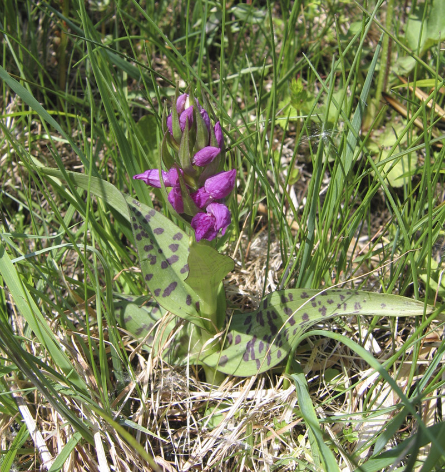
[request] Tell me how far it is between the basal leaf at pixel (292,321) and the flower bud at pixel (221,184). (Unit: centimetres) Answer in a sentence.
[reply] In the real scene, the basal leaf at pixel (292,321) and the flower bud at pixel (221,184) are separated by 6.7 centimetres, point to point.
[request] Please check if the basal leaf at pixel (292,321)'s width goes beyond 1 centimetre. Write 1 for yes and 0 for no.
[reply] 1
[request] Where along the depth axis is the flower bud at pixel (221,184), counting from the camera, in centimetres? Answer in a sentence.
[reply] The depth of the flower bud at pixel (221,184) is 22.4 centimetres.
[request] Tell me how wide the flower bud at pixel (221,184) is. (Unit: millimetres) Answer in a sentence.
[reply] A gripper closing on the flower bud at pixel (221,184) needs an opening of about 8 millimetres.
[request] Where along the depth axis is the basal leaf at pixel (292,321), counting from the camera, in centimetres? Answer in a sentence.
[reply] The camera sees the basal leaf at pixel (292,321) at a depth of 25.5 centimetres.
